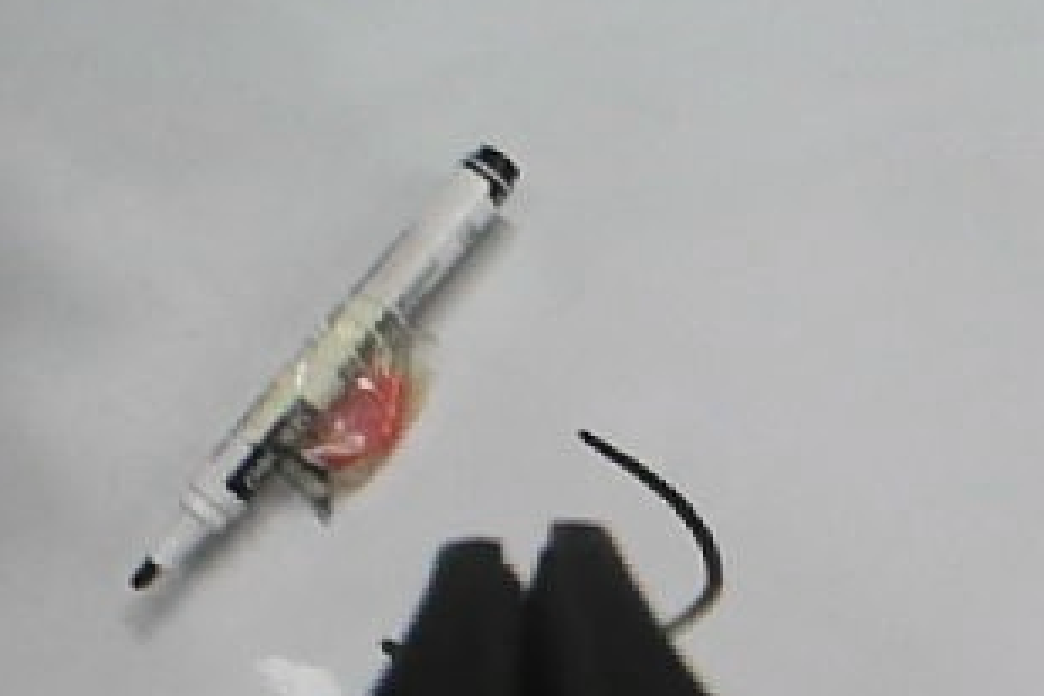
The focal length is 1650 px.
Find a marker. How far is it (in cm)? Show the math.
Location: (451, 224)
Edges: (138, 585), (507, 159)
Size in pixels = sqrt((507 - 138)^2 + (585 - 159)^2) = 564 px
True size ≈ 13.9 cm
Distance from the camera = focal length * true size / size in pixels = 1650 * 13.9 / 564 = 40.7 cm
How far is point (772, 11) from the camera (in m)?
0.446
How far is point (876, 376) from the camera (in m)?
0.377
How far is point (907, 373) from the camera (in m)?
0.374
